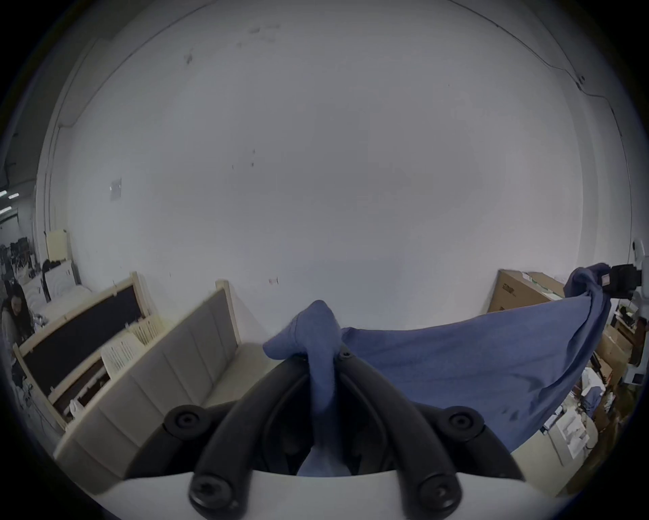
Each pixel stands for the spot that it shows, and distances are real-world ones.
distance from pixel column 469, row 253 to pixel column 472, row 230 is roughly 4.6 inches
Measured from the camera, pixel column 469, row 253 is 31.3 inches away.
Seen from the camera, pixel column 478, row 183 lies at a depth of 27.1 inches.
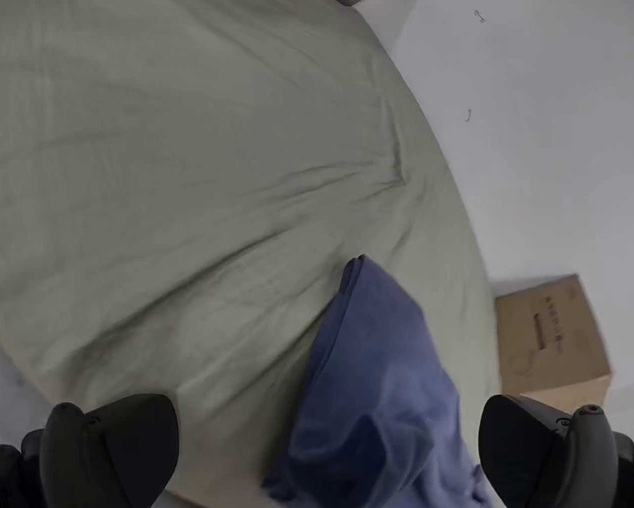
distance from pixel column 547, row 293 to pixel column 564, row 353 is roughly 15.1 inches
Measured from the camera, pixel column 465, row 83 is 33.3 inches away.
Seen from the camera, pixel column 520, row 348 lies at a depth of 38.6 inches.
